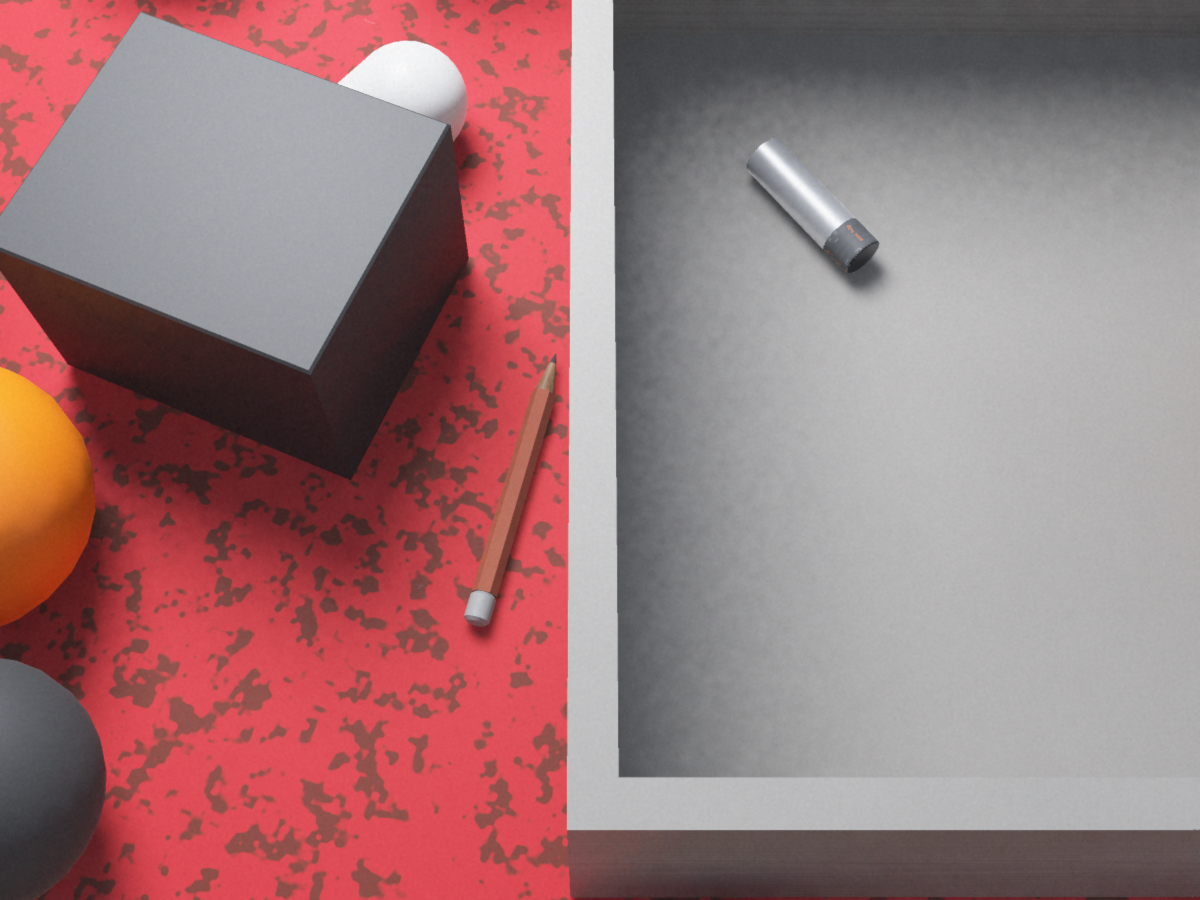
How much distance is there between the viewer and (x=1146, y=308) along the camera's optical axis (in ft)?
1.532

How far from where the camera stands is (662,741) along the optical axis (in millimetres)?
410

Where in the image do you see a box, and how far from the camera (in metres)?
(240, 241), 0.390 metres

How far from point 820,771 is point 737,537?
7.3cm

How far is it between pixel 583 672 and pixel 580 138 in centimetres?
13.1

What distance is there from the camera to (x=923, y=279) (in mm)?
470

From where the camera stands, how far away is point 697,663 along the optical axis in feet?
1.375

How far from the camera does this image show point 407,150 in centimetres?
40.2

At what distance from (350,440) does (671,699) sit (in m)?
0.120

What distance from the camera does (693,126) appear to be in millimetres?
492

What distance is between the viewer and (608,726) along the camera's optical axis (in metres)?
0.294

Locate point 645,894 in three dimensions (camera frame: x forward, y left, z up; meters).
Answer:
(0.390, -0.012, -0.119)

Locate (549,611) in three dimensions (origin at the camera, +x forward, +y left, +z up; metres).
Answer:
(0.428, 0.015, -0.048)

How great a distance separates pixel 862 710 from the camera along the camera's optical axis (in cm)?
41.4

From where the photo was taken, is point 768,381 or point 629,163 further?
point 629,163

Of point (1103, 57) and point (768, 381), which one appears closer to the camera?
point (768, 381)

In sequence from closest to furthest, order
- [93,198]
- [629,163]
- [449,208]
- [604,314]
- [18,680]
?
[604,314] < [18,680] < [93,198] < [449,208] < [629,163]

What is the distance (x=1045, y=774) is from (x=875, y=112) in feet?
0.743
